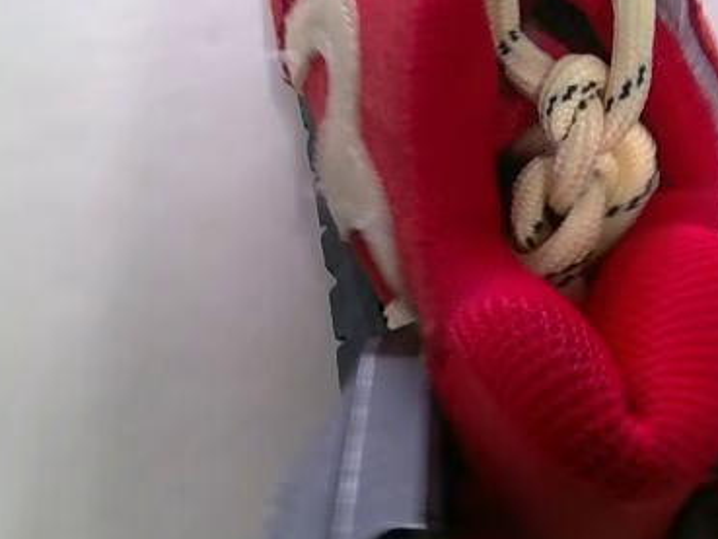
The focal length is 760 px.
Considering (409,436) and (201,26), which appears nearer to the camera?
(409,436)

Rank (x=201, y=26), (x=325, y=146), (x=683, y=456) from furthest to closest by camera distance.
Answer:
1. (x=201, y=26)
2. (x=325, y=146)
3. (x=683, y=456)

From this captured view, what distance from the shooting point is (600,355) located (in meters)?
0.061

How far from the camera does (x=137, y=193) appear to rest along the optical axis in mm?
128

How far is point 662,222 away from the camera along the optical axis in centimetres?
7.9

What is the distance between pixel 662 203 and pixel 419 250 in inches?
1.12

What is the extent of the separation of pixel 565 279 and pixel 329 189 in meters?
0.033

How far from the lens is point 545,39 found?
83 mm

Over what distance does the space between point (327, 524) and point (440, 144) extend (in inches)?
1.48

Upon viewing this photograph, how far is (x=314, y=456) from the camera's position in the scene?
66 mm

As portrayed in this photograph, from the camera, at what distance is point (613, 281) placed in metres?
0.074

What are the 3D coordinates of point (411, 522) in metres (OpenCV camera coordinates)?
(0.004, 0.020, 0.058)

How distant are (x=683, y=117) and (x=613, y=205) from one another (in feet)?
0.048

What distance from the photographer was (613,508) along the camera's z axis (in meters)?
0.061

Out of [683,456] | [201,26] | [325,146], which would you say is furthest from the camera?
[201,26]

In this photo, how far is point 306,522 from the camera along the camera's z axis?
0.199 feet

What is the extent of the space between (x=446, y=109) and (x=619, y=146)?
0.020m

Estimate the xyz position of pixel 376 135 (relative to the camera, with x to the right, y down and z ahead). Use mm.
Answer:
(2, -15, 85)

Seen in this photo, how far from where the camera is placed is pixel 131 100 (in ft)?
0.441

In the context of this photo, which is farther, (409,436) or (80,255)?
(80,255)

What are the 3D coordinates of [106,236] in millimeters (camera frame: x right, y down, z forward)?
(-39, -5, 125)

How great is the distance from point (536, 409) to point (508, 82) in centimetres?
3.9
